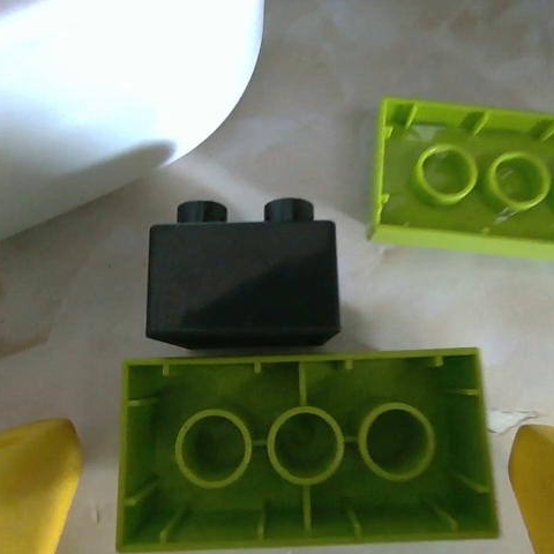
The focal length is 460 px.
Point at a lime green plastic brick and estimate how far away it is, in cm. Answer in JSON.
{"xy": [287, 450], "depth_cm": 8.9}
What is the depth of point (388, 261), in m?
0.107
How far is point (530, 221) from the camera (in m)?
0.100
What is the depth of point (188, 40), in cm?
6.9
